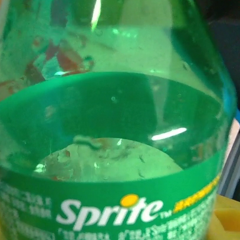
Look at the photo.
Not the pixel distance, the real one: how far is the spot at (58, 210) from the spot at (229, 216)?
5.7 cm

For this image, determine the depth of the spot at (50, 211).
3.6 cm

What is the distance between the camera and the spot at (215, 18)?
12.3 cm

